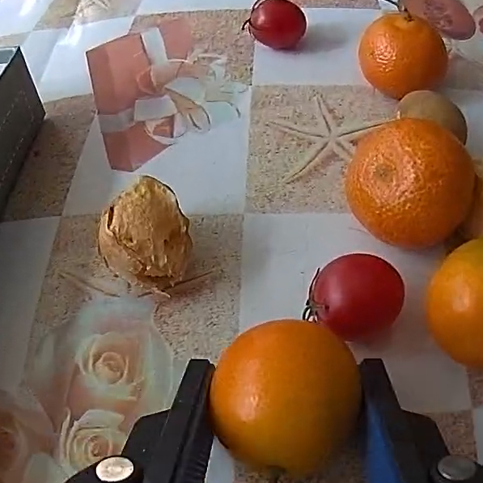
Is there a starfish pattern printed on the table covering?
Yes, there is.
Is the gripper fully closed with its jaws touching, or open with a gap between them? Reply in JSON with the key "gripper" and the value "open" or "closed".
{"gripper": "open"}
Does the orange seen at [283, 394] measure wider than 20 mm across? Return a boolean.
true
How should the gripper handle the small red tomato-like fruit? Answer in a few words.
Grip it gently to avoid crushing it.
